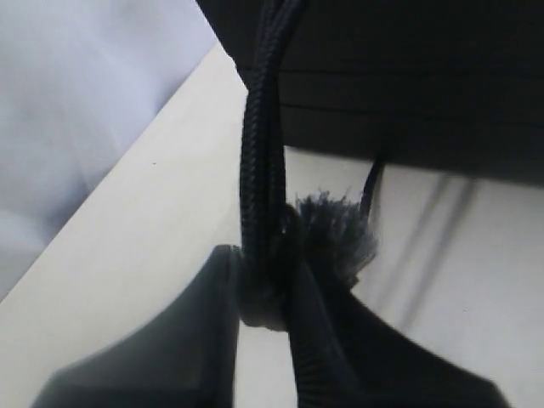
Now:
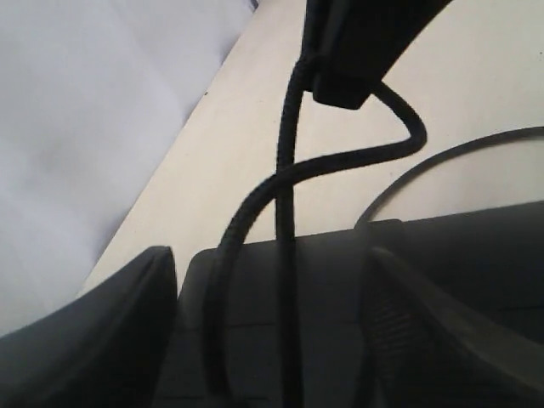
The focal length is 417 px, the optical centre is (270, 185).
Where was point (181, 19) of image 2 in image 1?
out of view
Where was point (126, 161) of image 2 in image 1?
[189, 25]
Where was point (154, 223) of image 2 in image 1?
[209, 89]
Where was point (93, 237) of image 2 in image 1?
[154, 91]
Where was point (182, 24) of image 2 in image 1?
out of view
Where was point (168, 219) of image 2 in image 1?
[222, 88]
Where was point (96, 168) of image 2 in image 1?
[163, 27]
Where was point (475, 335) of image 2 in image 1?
on the gripper
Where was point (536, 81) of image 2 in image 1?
out of view
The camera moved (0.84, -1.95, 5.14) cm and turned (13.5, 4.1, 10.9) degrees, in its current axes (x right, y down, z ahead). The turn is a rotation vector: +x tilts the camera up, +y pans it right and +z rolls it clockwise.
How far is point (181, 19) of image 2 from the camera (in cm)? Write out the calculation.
Same point in image 1: out of view, so can't triangulate
Estimated depth ≈ 64.3 cm
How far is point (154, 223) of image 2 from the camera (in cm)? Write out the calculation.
Same point in image 1: (209, 89)
Lens distortion: small
Corrected for the turn = (209, 89) rotated by (-13.5, -4.1, -10.9) degrees = (172, 204)
Shift in y = 204 − 223 = -19 px
Pixels from centre = 204 − 185 = 19 px
Depth = (focal length × move down − pixels from centre × move ahead) ÷ shift = (417 × (-1.95) − 19 × 5.14) ÷ (-19) = (-813.15 − 97.66) ÷ (-19) = -910.81 ÷ (-19) = 47.9 cm
